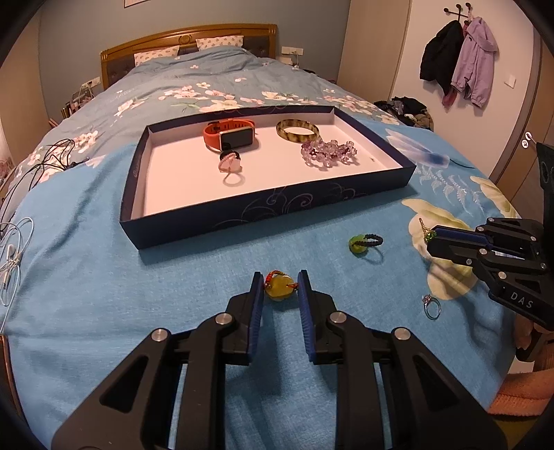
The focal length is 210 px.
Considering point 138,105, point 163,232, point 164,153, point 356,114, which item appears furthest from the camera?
point 356,114

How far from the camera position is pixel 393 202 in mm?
206

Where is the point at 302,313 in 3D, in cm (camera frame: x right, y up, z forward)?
(1.1, -4.2, 9.4)

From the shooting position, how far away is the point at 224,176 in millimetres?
206

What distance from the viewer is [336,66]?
203.5 centimetres

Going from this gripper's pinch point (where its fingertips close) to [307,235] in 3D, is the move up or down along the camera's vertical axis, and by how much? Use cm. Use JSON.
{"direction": "up", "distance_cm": 2.5}

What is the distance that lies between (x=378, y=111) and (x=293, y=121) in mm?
693

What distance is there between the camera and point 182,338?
0.234ft

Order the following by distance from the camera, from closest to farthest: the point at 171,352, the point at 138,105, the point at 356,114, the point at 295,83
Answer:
1. the point at 171,352
2. the point at 138,105
3. the point at 356,114
4. the point at 295,83

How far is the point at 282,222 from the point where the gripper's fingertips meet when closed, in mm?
56

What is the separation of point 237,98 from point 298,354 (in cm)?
68.0

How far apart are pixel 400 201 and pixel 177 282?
8.96 inches

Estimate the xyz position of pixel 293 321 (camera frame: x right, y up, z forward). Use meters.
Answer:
(0.009, -0.060, 0.121)

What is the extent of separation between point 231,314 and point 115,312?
98 millimetres

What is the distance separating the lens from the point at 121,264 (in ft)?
0.423

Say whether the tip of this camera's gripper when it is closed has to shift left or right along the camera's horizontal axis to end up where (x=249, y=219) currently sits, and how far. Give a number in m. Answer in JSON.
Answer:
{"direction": "left", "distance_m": 0.023}

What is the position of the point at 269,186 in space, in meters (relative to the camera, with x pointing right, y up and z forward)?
(-0.010, 0.036, 0.202)

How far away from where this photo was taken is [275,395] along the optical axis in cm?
8.8

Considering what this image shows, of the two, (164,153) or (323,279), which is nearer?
(323,279)

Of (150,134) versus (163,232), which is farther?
(150,134)

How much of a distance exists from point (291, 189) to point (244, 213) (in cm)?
3.9

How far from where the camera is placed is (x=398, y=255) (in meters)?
0.160

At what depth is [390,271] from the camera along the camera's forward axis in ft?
0.490

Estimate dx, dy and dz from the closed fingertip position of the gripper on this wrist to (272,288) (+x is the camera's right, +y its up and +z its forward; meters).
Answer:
(-0.004, -0.003, -0.010)

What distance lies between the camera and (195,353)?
5.8 cm

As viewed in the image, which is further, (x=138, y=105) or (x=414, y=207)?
(x=138, y=105)

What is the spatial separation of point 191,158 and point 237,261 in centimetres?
14.8
